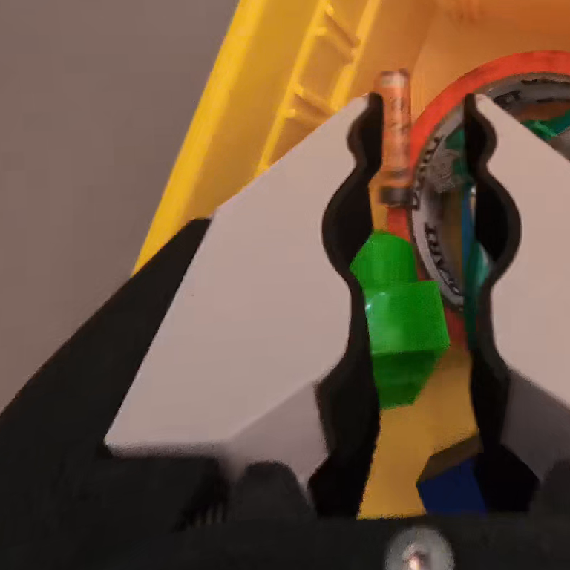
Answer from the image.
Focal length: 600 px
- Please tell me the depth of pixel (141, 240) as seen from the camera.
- Around 26.6 cm.
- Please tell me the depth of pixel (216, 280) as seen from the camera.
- Around 9.0 cm.
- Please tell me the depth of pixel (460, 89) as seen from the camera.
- Around 18.0 cm.
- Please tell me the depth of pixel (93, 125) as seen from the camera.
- Around 27.3 cm.
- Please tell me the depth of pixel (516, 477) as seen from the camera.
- Around 17.7 cm.
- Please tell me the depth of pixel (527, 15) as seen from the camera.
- Around 18.2 cm.
